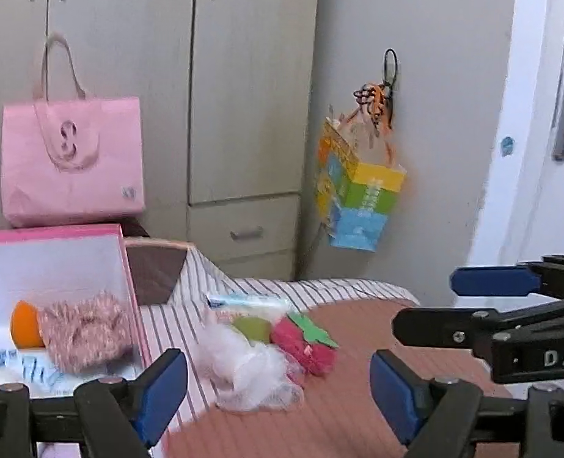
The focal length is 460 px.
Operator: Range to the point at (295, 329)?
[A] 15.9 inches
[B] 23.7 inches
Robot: [A] 15.9 inches
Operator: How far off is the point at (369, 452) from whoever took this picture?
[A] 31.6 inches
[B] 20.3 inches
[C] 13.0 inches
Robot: [C] 13.0 inches
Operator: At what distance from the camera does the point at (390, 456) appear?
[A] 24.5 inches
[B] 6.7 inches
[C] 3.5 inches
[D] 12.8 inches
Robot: [D] 12.8 inches
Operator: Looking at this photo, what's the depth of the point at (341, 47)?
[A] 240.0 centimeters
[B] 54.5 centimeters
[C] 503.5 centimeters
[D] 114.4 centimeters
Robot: [D] 114.4 centimeters
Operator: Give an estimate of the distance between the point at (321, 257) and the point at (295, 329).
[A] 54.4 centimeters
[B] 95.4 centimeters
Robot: [B] 95.4 centimeters
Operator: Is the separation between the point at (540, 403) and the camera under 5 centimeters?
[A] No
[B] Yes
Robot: [A] No
